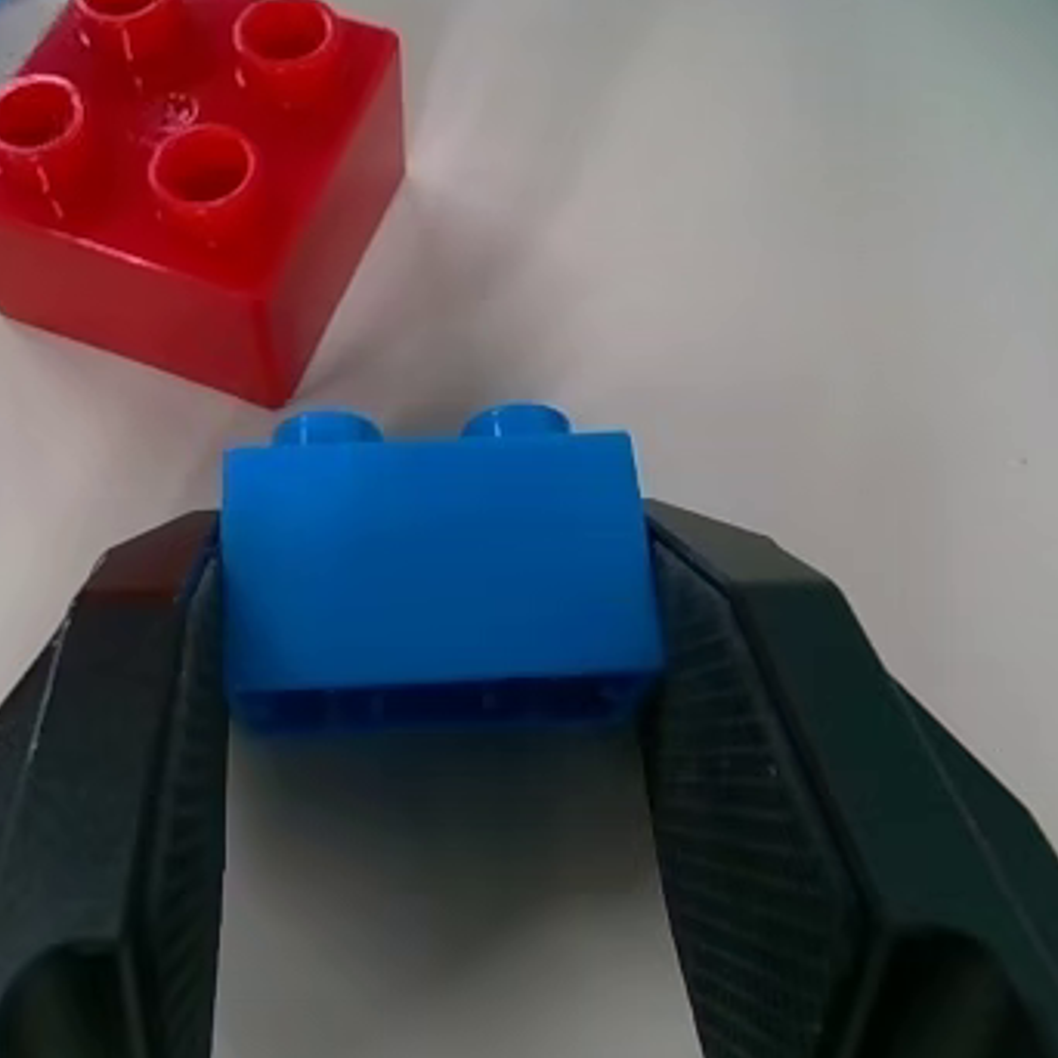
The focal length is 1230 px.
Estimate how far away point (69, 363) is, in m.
0.12
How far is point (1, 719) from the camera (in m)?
0.07
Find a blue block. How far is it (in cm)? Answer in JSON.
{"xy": [440, 561], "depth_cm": 8.6}
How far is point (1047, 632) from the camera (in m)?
0.10
